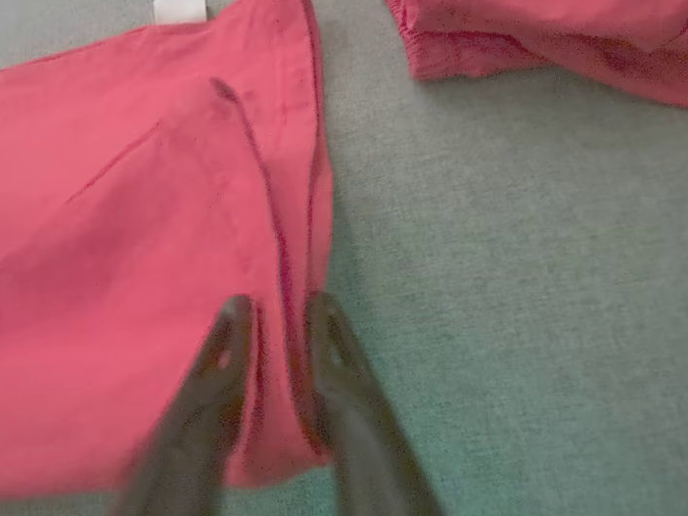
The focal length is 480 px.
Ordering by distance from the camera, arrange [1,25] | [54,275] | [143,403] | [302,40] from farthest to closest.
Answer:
[1,25]
[302,40]
[54,275]
[143,403]

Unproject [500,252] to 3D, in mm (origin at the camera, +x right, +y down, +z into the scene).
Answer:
(53, -2, 177)

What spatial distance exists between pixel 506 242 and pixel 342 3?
0.472ft

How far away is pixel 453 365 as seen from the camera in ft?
0.536

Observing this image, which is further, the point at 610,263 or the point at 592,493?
the point at 610,263

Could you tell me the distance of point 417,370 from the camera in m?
0.163

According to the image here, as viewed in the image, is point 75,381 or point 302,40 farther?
point 302,40

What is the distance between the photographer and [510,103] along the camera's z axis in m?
0.201

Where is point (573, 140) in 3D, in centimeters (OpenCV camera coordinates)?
(8.4, -4.3, 19.2)

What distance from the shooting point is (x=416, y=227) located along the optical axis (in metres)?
0.182

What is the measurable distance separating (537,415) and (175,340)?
0.114 m

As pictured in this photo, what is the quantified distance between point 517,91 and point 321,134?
79mm

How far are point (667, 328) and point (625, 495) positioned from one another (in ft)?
0.173

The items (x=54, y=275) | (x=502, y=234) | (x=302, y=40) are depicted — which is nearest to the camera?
(x=54, y=275)

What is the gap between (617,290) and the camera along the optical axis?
16.9 centimetres

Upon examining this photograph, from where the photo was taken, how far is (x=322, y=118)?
0.647 ft

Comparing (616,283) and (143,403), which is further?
(616,283)

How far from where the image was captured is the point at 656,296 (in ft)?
0.548

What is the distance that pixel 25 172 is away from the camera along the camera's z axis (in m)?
0.199

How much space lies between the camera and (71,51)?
233mm

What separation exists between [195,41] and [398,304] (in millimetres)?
159

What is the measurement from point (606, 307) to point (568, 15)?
0.094 metres

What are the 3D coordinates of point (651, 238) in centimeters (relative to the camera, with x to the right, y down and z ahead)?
(10.1, -0.6, 17.5)
